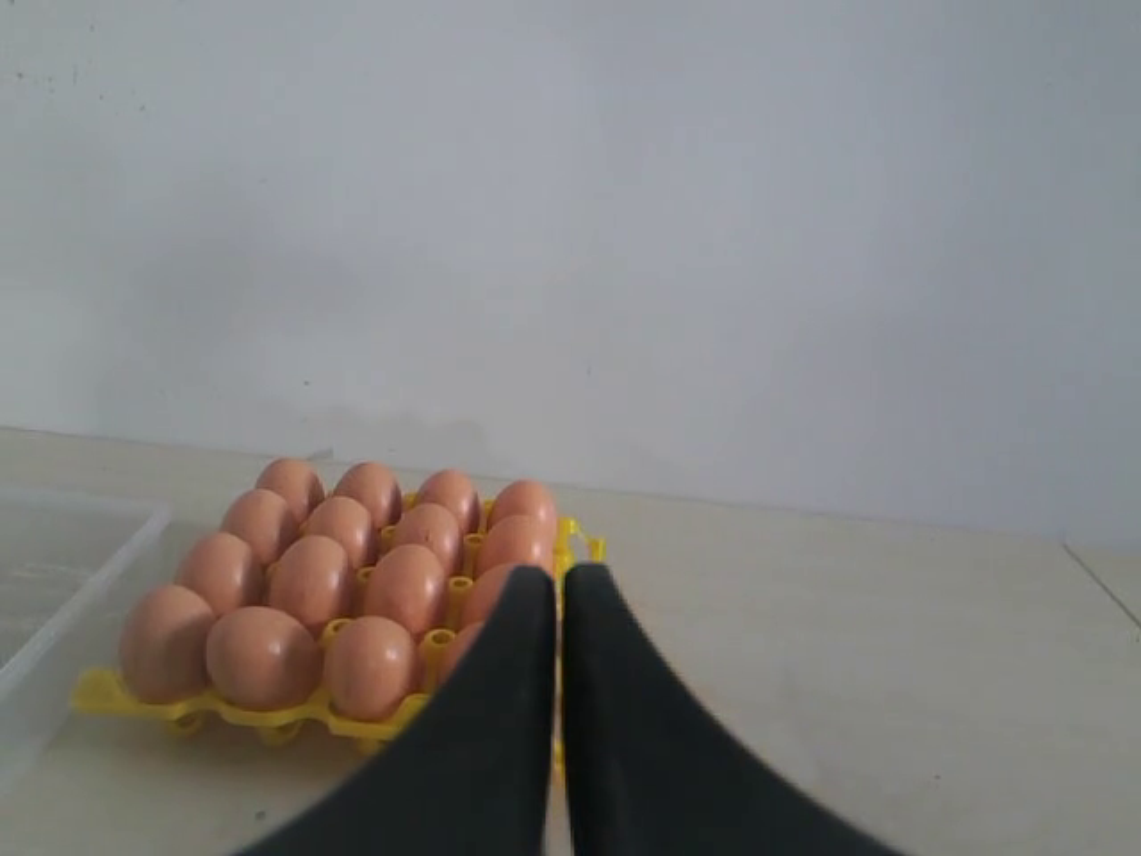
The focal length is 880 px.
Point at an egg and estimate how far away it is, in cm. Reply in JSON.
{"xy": [168, 625], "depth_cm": 39.9}
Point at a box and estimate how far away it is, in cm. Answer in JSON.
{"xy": [81, 557], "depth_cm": 51.4}
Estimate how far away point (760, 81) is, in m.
0.605
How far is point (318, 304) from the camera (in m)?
0.679
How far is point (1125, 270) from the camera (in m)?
0.641
